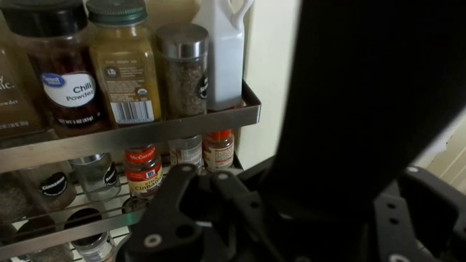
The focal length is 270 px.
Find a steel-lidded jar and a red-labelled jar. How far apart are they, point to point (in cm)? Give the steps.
Steel-lidded jar: at (181, 80), depth ≈ 23.2 cm
Red-labelled jar: at (143, 174), depth ≈ 31.7 cm
Offset in the image plane ≈ 11.4 cm
Depth offset = 31.7 - 23.2 = 8.5 cm
Distance = √(offset in the image plane² + depth offset²) = √(11.4² + 8.5²) = 14.2 cm
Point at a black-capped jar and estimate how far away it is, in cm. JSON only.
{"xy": [69, 83], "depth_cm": 20.7}
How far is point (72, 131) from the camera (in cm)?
23.4
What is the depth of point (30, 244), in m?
0.288
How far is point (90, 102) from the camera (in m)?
0.227
